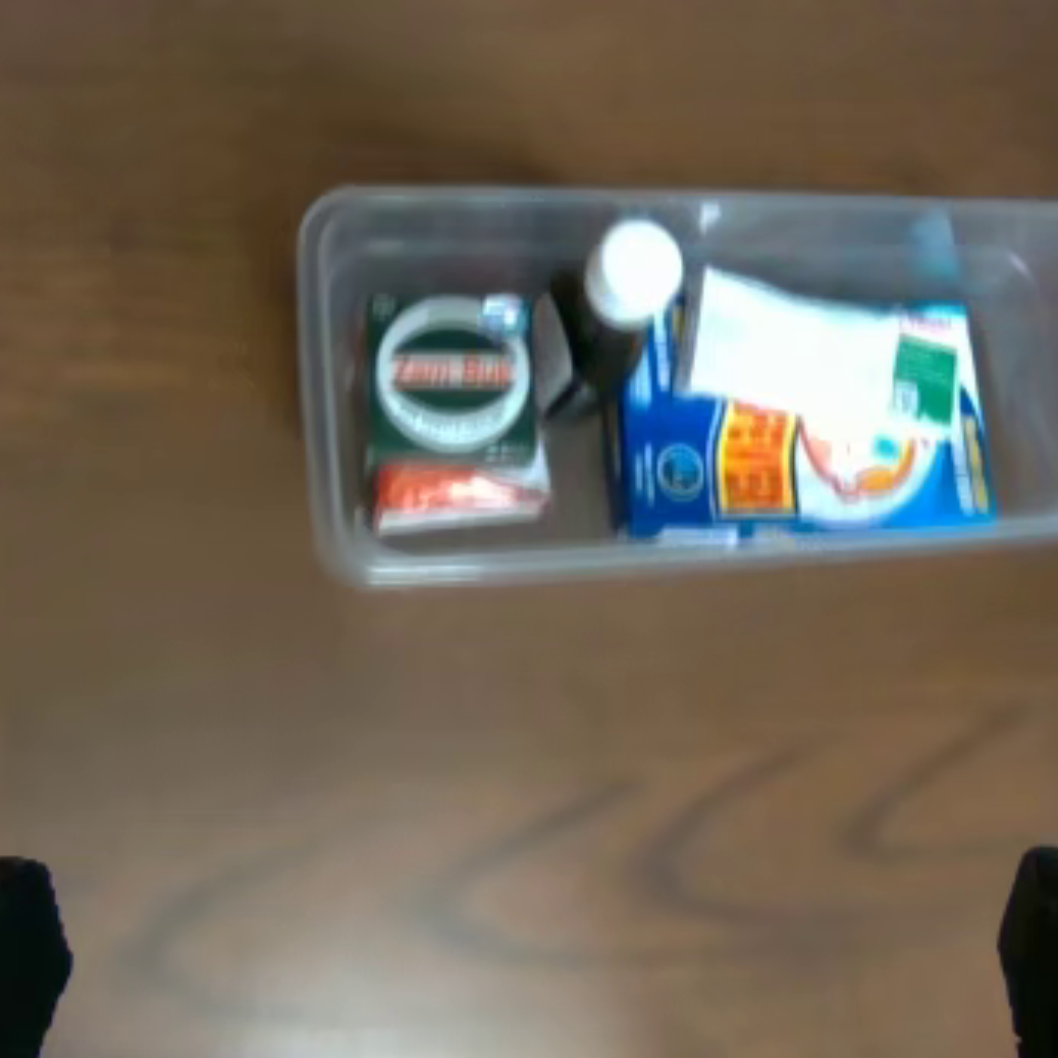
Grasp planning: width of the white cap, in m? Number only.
0.034
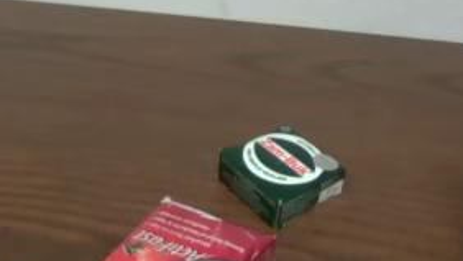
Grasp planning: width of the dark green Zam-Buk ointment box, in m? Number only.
0.061
